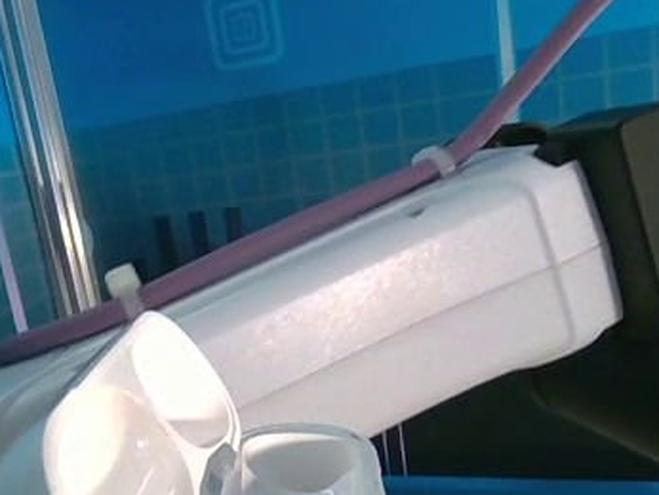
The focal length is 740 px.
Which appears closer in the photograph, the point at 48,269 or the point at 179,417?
the point at 179,417

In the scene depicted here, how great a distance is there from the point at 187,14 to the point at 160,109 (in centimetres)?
9.9

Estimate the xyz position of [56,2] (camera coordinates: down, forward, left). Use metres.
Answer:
(-0.263, 0.812, 0.295)

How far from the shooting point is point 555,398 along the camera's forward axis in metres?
0.259

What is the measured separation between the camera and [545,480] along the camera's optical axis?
73.5 centimetres

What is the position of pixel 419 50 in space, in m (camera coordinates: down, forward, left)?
(-0.179, 0.708, -0.082)

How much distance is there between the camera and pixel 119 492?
0.207ft

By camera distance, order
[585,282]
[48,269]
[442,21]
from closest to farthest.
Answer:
[585,282] < [442,21] < [48,269]

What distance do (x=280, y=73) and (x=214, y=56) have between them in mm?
74

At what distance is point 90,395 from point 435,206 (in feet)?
0.459

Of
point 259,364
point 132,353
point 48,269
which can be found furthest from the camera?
point 48,269

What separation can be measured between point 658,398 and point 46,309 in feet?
2.449

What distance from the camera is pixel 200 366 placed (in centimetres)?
9.7

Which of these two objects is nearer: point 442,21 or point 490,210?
point 490,210

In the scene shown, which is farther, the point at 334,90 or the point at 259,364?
the point at 334,90

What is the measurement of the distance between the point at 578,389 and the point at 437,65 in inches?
19.92

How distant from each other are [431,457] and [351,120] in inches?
13.98

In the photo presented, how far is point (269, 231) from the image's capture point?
0.204 metres

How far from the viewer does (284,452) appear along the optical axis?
3.61 inches

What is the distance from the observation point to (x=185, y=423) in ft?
0.281

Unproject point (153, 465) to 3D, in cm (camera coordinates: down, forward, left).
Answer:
(2.2, 7.1, 1.8)

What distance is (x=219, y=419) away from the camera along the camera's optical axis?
0.092 meters

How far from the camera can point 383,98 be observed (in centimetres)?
72.5
